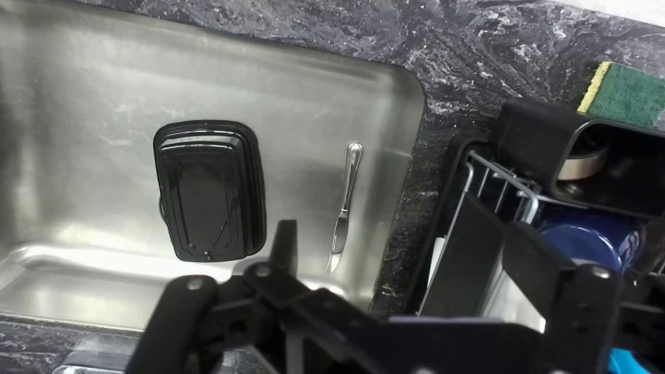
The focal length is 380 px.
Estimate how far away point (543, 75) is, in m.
0.39
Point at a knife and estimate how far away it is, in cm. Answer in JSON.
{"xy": [344, 212], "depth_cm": 60.6}
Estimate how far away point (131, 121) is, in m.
0.54
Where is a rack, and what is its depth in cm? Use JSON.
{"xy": [509, 177], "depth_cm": 29.5}
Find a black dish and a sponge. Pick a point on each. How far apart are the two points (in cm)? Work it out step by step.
Black dish: pixel (207, 192), depth: about 55.2 cm
Sponge: pixel (628, 96), depth: about 38.6 cm
Difference across the image: about 49.0 cm
Depth difference = 55.2 - 38.6 = 16.6 cm
Distance = sqrt(difference across the image^2 + depth difference^2) = sqrt(49.0^2 + 16.6^2) = 51.7 cm
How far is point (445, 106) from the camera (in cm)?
40.1
